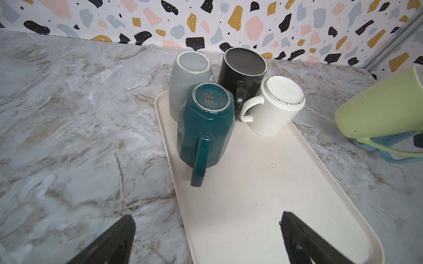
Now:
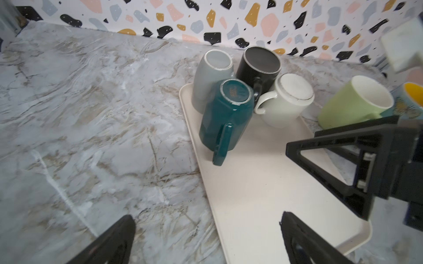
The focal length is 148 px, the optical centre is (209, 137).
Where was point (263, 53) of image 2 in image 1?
[245, 54]
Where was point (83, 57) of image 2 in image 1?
[46, 65]
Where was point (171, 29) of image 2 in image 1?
[150, 35]
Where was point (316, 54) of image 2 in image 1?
[304, 57]
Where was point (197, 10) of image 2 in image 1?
[176, 14]
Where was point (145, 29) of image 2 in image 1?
[121, 35]
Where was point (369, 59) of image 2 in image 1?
[357, 61]
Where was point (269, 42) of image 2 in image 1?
[255, 46]
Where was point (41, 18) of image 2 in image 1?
[2, 26]
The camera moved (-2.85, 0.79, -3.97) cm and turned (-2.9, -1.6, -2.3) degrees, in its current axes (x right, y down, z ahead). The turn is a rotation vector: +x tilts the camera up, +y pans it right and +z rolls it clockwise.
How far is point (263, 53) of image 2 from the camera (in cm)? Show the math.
Match in image 1: (245, 54)
Lens distortion: small, but non-square pixels can throw off triangulation
Depth: about 29.3 cm
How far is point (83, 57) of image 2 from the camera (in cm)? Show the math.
Match in image 1: (46, 65)
Lens distortion: small, but non-square pixels can throw off triangulation
Depth: about 35.1 cm
